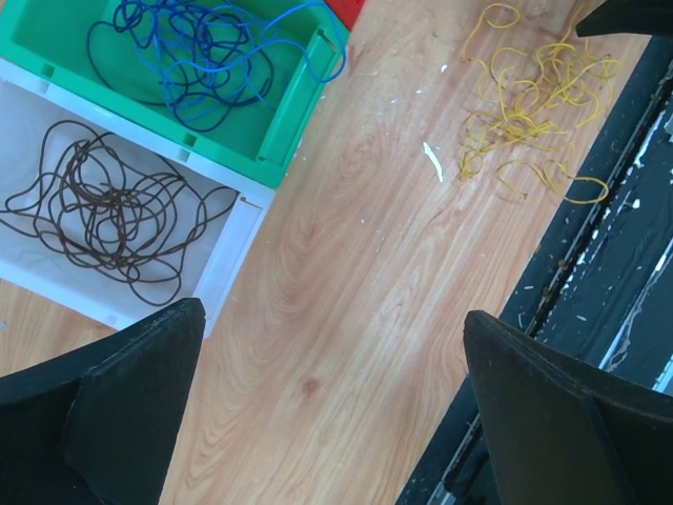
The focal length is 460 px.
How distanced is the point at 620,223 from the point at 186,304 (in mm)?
375

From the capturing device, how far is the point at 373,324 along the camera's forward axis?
37.4 cm

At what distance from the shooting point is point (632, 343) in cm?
38.8

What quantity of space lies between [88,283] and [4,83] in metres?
0.128

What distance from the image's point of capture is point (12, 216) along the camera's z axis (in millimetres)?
318

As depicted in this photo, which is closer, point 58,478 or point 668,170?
point 58,478

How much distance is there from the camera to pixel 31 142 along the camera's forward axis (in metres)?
0.317

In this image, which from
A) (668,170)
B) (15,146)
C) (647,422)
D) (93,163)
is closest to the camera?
(647,422)

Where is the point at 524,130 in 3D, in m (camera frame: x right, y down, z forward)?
(0.150, -0.097, 0.364)

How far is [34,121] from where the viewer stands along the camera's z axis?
30.7 cm

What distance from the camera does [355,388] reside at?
1.246 ft

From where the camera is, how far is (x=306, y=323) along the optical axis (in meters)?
0.370

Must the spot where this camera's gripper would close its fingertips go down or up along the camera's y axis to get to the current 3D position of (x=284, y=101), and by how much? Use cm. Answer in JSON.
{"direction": "up", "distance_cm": 12.1}

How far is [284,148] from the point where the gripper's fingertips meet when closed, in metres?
0.194

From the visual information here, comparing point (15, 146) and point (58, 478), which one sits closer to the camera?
point (58, 478)

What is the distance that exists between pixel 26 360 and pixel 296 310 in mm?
219

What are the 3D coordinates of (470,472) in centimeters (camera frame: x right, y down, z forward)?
(11.9, 19.6, 39.9)

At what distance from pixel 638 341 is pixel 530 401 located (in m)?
0.367

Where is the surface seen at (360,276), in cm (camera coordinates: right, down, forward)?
(1.9, 1.9, 36.9)

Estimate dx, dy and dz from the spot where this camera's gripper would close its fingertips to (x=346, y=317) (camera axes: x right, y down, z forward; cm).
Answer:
(1.0, 3.3, 22.3)

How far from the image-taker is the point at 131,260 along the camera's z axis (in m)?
0.341

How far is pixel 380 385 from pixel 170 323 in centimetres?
28.7

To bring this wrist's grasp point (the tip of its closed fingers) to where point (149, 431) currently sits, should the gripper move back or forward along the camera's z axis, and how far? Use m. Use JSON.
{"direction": "back", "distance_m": 0.041}

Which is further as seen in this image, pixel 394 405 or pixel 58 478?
pixel 394 405

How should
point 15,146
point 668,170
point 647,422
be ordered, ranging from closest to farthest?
point 647,422
point 15,146
point 668,170

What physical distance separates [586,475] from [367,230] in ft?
0.968

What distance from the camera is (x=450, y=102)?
1.171ft
